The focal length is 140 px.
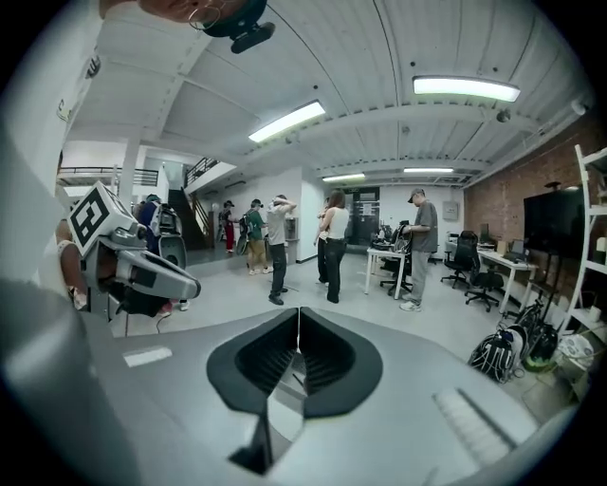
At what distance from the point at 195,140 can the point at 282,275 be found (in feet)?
10.947

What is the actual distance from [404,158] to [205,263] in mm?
5794

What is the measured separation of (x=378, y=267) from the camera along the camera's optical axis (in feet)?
11.476

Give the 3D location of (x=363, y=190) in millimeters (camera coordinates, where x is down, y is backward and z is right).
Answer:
(-1900, -5169, 2413)

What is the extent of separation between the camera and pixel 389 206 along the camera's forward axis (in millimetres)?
4691

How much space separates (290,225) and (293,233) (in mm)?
221

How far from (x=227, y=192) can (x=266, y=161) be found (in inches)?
99.09

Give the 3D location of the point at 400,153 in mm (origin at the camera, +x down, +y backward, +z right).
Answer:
(-2224, -2951, 2565)

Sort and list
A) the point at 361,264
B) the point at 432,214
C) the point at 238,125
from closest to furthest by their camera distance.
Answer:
the point at 432,214
the point at 238,125
the point at 361,264

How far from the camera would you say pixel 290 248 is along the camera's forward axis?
12.746 ft

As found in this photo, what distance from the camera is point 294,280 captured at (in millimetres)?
2892

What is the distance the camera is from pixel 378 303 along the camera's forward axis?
1.940 m

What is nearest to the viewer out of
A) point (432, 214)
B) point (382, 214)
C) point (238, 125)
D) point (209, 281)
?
point (432, 214)

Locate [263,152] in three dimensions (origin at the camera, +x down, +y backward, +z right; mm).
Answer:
(-2066, -3050, -918)

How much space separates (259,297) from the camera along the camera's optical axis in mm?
2200

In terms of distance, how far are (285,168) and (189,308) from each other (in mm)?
4164

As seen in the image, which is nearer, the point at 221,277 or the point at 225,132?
the point at 225,132

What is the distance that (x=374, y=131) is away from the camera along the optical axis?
91.81 inches

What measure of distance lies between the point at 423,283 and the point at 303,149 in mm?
3664

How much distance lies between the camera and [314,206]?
4429mm

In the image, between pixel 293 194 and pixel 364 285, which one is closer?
pixel 364 285

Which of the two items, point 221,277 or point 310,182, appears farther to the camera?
point 310,182

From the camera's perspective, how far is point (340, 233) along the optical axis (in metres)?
2.030
